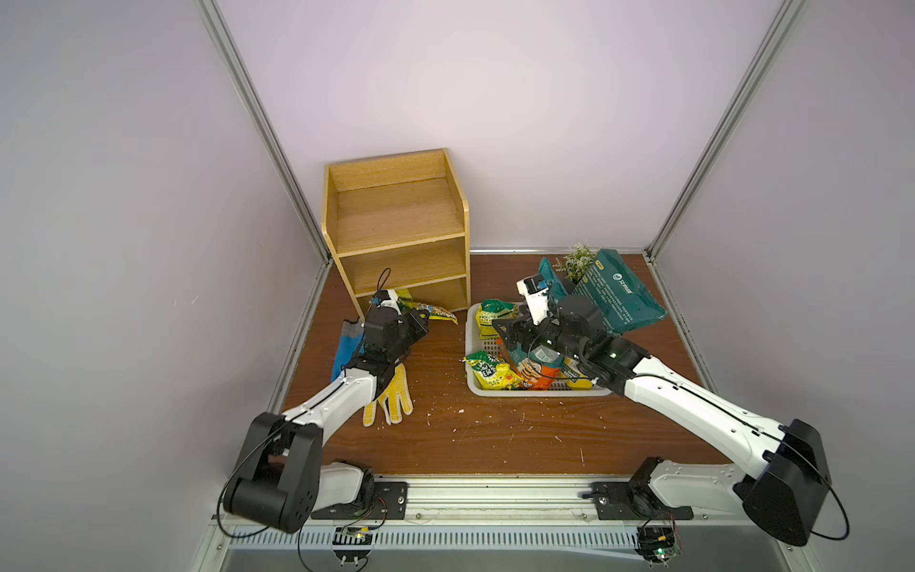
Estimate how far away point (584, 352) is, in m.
0.578
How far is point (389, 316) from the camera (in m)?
0.691
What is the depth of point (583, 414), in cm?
87.0
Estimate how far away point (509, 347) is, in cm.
67.6
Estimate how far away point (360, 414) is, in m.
0.876
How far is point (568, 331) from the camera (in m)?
0.577
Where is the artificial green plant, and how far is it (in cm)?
(575, 264), 96.7 cm
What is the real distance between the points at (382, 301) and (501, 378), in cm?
33.3
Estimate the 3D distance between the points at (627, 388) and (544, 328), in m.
0.176
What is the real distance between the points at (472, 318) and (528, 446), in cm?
34.5
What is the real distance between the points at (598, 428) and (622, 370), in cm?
40.4
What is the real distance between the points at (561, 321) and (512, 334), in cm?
11.5
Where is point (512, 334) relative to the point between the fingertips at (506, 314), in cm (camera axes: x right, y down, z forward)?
0.0, 2.9, -9.8
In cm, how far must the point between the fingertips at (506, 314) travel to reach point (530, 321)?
10.6
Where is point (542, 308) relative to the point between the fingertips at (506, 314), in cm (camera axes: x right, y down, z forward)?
5.9, -2.1, -9.4
